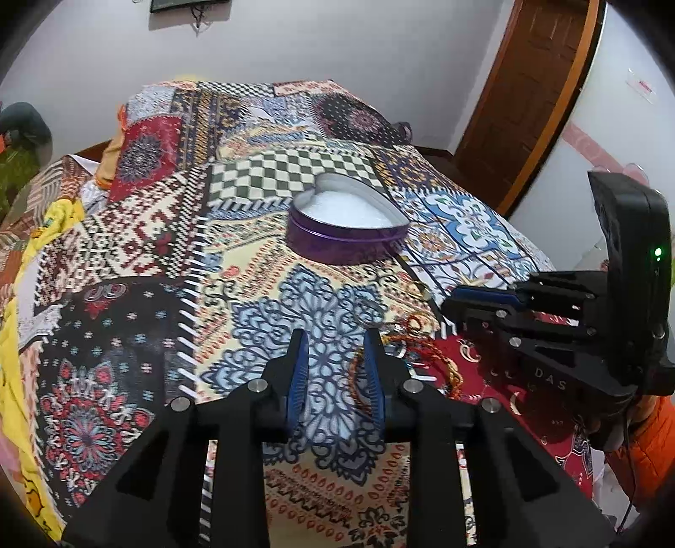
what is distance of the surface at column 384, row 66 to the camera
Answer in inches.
Roughly 48.8 in.

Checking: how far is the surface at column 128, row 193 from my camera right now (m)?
About 0.362 m from the camera.

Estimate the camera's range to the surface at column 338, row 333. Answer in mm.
Close to 156 mm.

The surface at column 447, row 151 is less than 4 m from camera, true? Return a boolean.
true

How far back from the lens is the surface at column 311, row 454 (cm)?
The depth is 10.8 cm.

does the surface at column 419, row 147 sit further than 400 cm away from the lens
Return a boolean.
false

